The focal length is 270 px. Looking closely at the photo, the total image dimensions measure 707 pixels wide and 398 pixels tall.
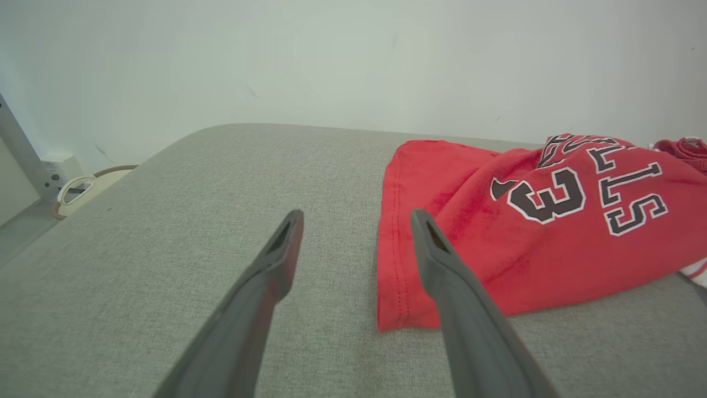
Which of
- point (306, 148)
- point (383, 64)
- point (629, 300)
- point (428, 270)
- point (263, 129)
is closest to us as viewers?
point (428, 270)

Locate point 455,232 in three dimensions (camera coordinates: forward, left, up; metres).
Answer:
(0.213, -0.084, -0.018)

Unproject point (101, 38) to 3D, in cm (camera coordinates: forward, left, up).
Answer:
(54.0, 54.2, 37.2)

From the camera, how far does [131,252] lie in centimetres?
20.9

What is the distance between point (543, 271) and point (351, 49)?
530 mm

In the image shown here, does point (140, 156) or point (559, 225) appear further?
point (140, 156)

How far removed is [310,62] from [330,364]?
57.2 centimetres

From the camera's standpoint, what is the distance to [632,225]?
8.54 inches

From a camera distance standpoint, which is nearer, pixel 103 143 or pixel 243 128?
pixel 243 128

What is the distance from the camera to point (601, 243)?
0.211m

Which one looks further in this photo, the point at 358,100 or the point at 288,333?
the point at 358,100

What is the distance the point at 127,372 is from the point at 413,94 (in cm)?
61.5

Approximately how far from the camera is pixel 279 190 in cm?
27.1

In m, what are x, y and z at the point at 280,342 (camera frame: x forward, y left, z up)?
(0.164, 0.045, -0.083)

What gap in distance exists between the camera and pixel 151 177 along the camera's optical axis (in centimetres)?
30.6

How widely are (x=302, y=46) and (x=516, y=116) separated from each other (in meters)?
0.494

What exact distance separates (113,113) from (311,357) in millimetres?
796

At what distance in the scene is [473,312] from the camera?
6.2 centimetres

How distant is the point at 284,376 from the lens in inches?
5.96

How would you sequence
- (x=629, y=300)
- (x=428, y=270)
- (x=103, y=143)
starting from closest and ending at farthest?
(x=428, y=270), (x=629, y=300), (x=103, y=143)

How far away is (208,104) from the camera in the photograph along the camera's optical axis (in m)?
0.606

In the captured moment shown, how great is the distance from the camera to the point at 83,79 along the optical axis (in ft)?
1.913
